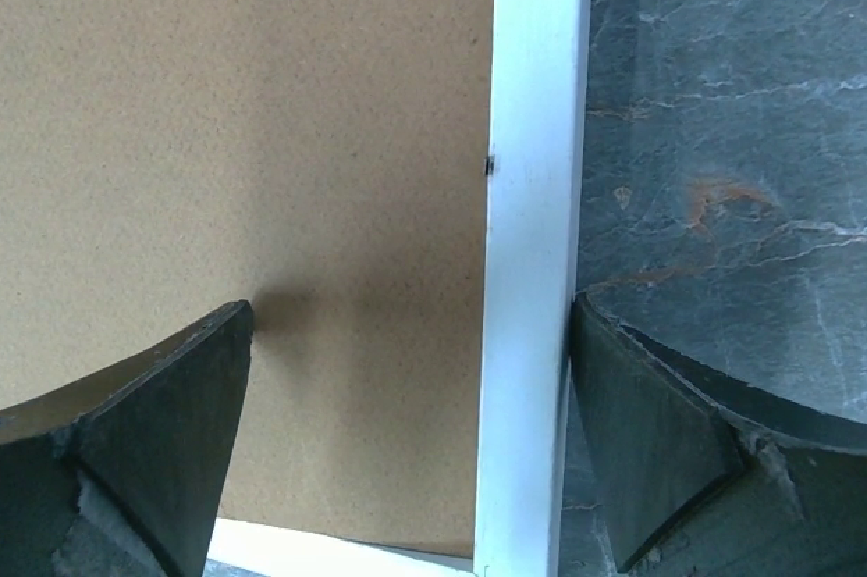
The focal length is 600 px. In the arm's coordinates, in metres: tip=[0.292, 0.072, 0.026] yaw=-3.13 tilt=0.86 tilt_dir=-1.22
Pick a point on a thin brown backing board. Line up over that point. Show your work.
Thin brown backing board: pixel (159, 96)
Spot straight below the gripper: (411, 310)
Gap right in the picture ≈ -0.074 m
Gap up in the picture ≈ 0.056 m
Picture right, in the arm's axes = (cos(yaw), sin(yaw)) = (cos(-3.13), sin(-3.13)) = (-1.000, -0.012)
Picture up, in the arm's axes = (-sin(yaw), cos(yaw)) = (0.012, -1.000)
Move = gap right × picture right + gap up × picture up = -0.074 × (-1.000, -0.012) + 0.056 × (0.012, -1.000) = (0.075, -0.055) m
New position = tip + move = (0.292, 0.072) + (0.075, -0.055) = (0.367, 0.017) m
Length of the move = √(0.075² + (-0.055)²) = 0.093 m
Lined up before the move (within 0.02 m)? 0.093 ≥ 0.02, so no
